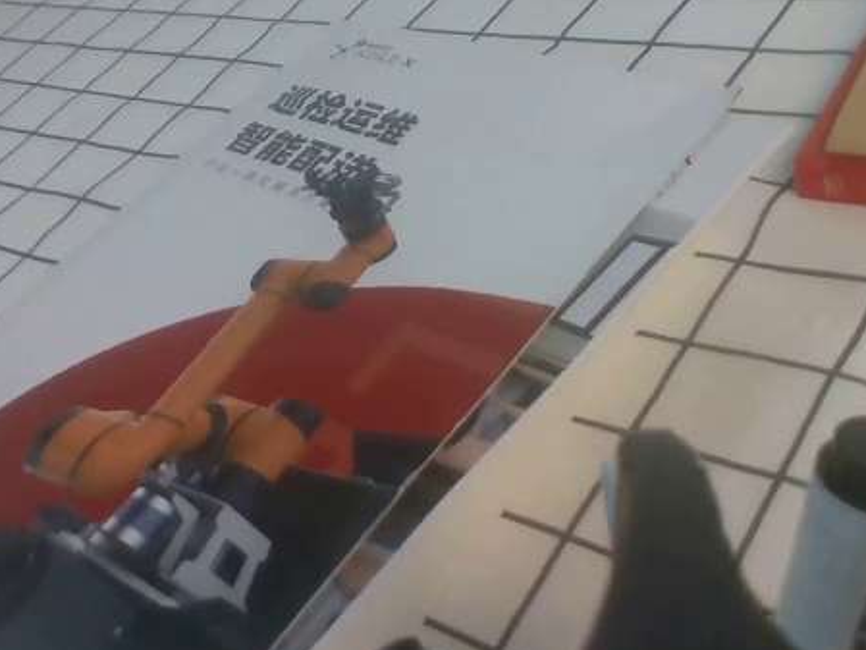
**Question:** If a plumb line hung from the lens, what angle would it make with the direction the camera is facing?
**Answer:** 50 degrees

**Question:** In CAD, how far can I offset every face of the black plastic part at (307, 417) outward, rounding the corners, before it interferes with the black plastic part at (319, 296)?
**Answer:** 4.1 cm

